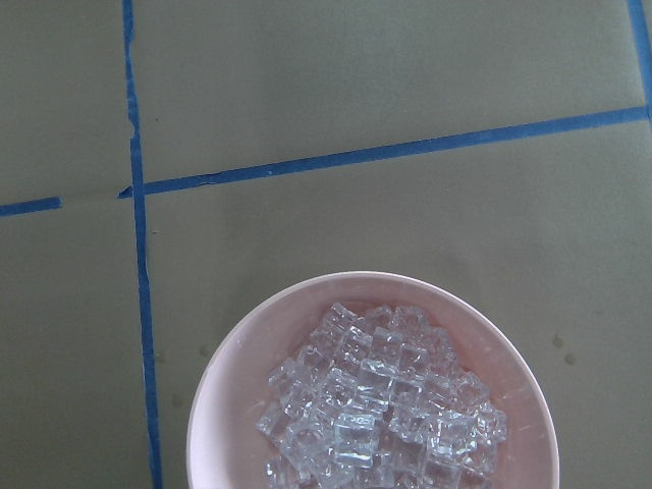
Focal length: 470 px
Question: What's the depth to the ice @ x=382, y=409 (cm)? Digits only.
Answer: 30.5

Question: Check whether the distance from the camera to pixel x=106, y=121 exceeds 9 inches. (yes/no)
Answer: yes

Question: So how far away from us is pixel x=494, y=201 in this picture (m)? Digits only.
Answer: 0.355

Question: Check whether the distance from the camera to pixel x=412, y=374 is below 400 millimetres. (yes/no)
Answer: yes

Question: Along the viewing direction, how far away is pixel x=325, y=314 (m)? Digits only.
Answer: 0.322

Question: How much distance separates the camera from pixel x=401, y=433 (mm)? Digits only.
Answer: 303

